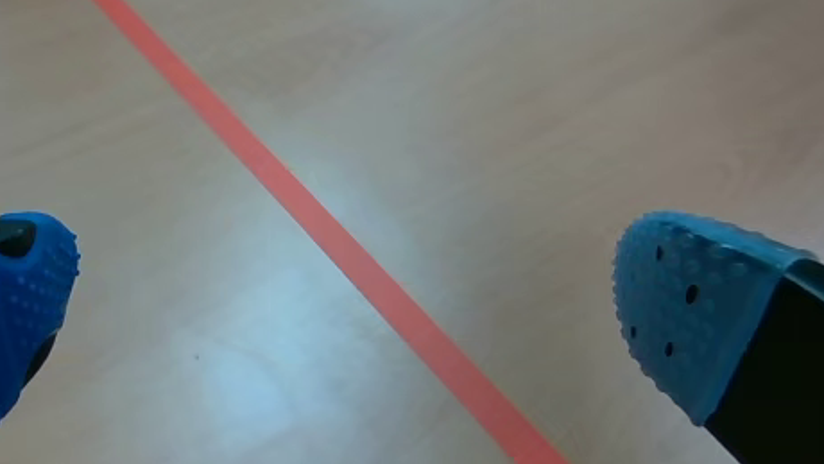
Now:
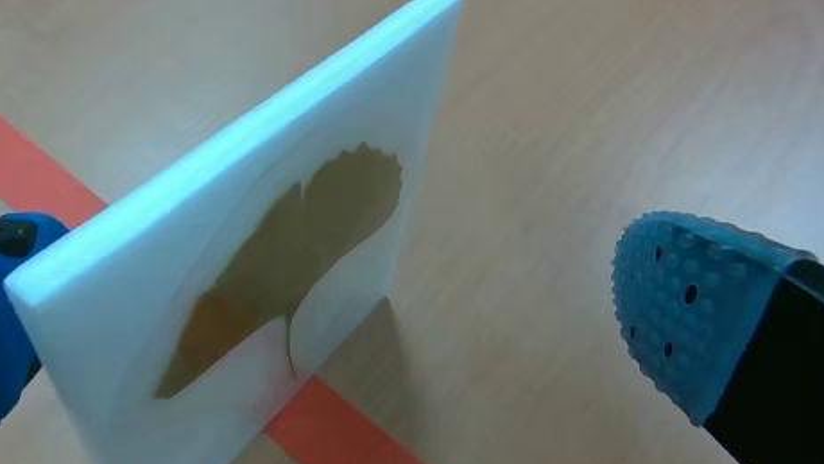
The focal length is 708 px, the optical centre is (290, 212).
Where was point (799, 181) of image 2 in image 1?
hidden
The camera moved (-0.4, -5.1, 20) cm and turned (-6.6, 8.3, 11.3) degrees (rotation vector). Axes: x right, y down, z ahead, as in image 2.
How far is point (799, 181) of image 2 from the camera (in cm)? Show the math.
In image 1: hidden, so can't triangulate
Depth ≈ 21.1 cm
